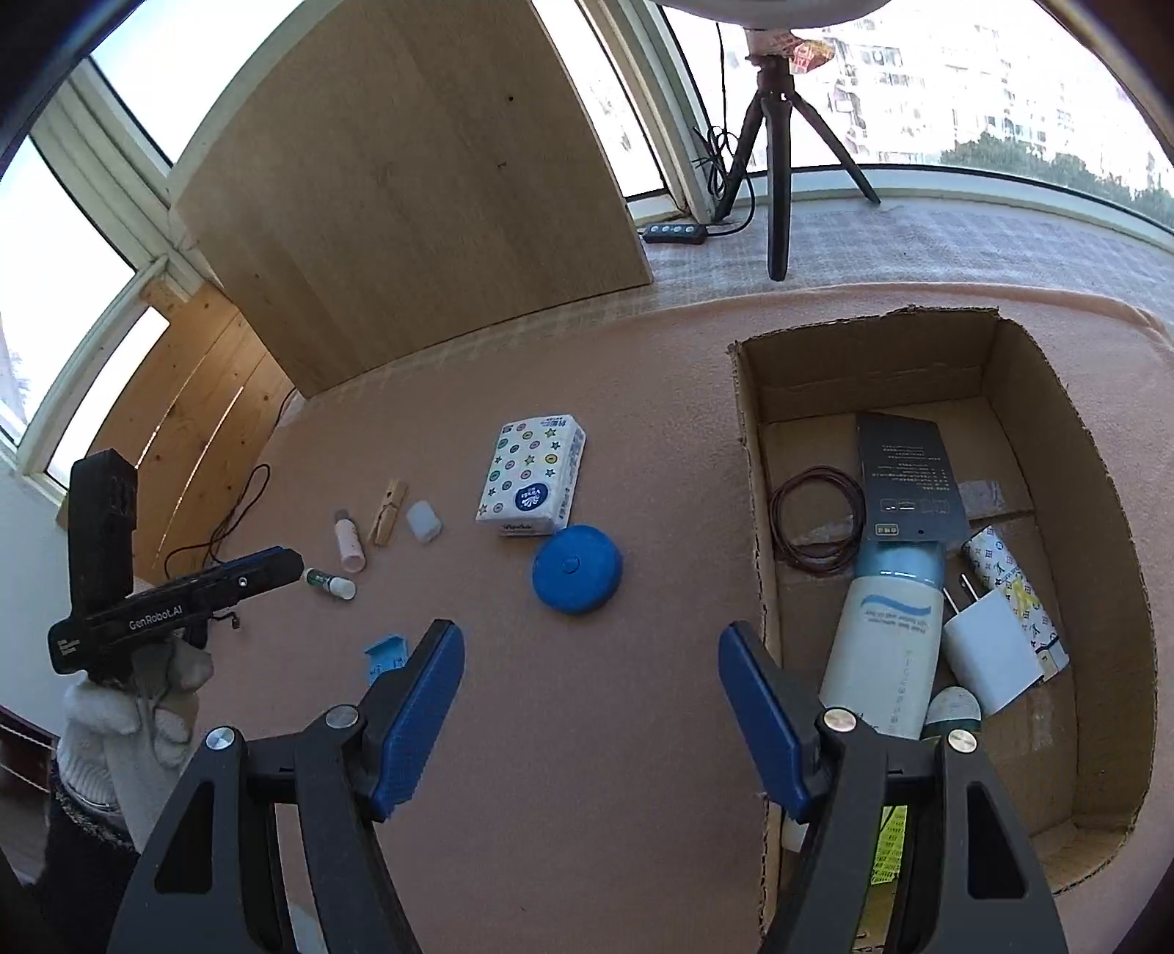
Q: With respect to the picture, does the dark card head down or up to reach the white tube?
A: Down.
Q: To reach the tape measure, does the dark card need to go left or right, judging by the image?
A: Left.
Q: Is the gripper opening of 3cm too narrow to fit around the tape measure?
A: Yes.
